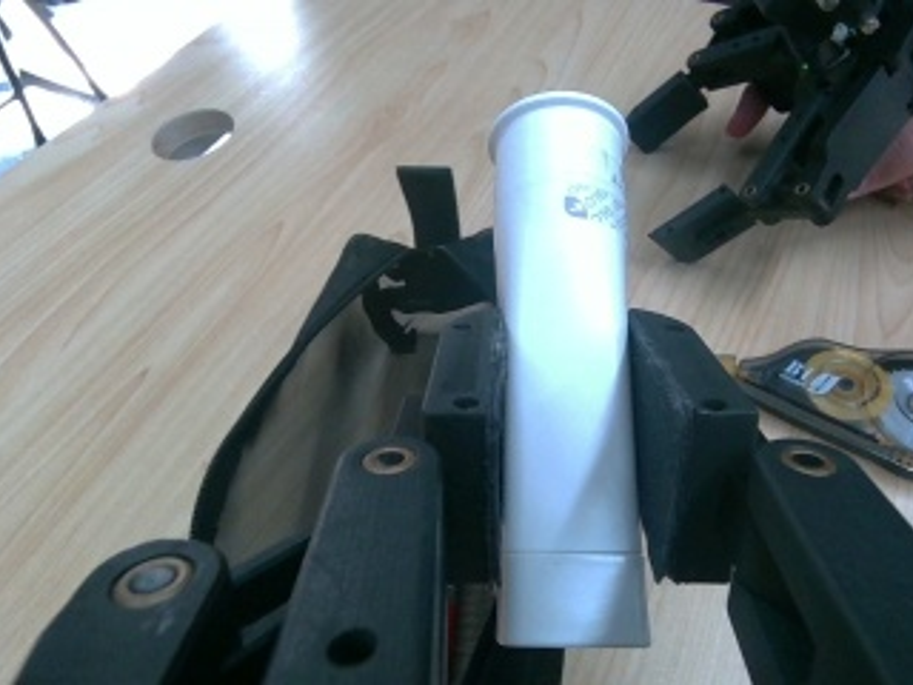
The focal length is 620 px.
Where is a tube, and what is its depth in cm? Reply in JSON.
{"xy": [563, 355], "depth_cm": 9.4}
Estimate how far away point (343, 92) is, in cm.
38.5
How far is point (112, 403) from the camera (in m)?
0.265
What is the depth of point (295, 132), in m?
0.366
